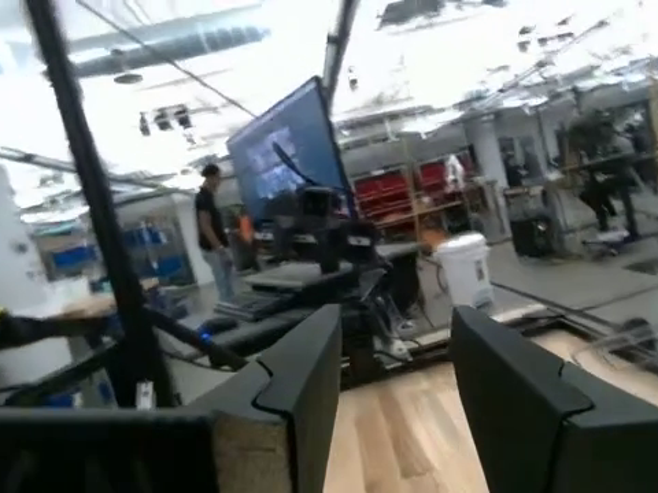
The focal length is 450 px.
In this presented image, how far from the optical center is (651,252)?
12.906 feet

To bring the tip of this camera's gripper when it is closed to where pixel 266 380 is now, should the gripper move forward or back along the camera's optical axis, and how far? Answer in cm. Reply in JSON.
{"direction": "back", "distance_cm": 4.0}

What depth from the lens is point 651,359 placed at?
0.575 m

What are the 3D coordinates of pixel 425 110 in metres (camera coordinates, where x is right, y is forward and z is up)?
(1.049, 4.726, 1.470)

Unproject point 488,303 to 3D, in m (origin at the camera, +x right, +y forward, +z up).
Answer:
(1.412, 3.821, -0.501)

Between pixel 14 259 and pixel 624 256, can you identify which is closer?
pixel 14 259

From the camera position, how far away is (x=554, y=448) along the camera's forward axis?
2.29 inches

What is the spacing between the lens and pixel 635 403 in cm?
5.9

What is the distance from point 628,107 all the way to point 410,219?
252.0 cm

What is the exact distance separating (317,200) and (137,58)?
368.7 centimetres

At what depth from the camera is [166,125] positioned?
430.2cm

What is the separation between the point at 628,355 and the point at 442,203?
14.365 ft

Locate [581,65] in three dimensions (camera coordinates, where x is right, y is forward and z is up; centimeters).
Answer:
(263.0, 442.6, 188.9)

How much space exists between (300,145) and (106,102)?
3596mm

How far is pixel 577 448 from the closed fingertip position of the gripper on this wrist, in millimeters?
57

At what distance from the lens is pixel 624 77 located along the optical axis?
14.235 ft

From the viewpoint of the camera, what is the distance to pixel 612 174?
4265 millimetres

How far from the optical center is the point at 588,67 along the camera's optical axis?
4.407 metres

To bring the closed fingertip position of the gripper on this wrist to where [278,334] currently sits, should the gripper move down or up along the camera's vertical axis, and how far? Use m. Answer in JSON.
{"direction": "down", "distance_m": 0.213}

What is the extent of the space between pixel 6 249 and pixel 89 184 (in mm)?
2798

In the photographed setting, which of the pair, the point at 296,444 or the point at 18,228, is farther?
the point at 18,228

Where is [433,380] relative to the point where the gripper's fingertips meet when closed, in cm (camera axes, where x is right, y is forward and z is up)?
(15.8, 61.6, -20.3)

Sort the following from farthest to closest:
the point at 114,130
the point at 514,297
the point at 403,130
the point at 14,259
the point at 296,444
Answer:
the point at 403,130, the point at 114,130, the point at 514,297, the point at 14,259, the point at 296,444

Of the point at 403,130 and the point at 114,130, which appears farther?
the point at 403,130

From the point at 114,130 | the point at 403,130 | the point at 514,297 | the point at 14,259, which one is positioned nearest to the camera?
the point at 14,259

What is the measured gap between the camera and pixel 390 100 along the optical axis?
470.5cm

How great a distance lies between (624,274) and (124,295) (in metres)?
3.991
